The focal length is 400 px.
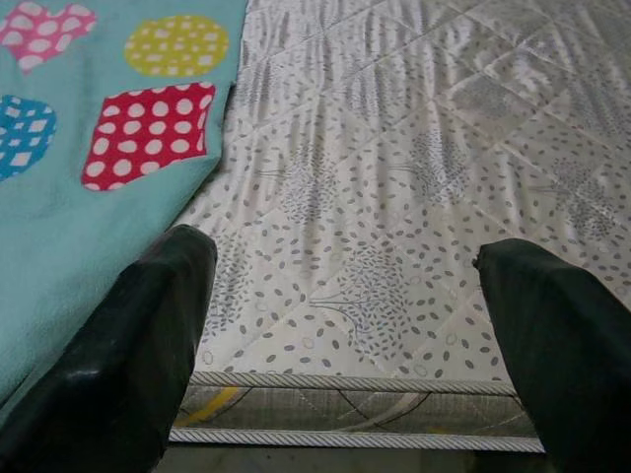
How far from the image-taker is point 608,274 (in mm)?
390

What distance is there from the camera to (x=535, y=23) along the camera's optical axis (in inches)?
23.81

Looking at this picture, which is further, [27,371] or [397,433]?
[397,433]

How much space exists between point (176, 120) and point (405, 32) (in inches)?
13.66

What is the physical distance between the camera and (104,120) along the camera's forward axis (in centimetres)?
45.0

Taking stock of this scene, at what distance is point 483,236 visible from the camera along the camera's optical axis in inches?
15.86

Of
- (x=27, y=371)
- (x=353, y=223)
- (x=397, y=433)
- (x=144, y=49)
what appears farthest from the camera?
(x=144, y=49)

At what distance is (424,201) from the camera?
1.382ft

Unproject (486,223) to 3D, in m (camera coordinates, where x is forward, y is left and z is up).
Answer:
(0.412, -0.175, 0.010)

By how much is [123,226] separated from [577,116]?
542mm

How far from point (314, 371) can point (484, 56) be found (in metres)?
0.482

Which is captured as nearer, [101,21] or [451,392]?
[451,392]

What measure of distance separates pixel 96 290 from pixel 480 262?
1.097 feet

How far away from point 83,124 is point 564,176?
540 millimetres

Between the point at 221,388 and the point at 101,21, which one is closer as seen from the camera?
the point at 221,388

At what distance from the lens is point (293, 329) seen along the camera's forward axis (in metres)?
0.346

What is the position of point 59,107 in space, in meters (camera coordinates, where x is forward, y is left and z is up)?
(0.457, 0.292, 0.143)

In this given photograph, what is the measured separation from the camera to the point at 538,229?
0.412m

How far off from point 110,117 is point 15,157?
10.2 cm

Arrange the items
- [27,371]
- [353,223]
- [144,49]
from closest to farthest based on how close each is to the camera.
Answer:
[27,371]
[353,223]
[144,49]

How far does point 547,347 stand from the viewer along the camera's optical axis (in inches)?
2.92

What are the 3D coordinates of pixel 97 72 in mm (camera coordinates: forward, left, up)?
(490, 267, 196)

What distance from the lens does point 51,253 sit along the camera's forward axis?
0.356 m
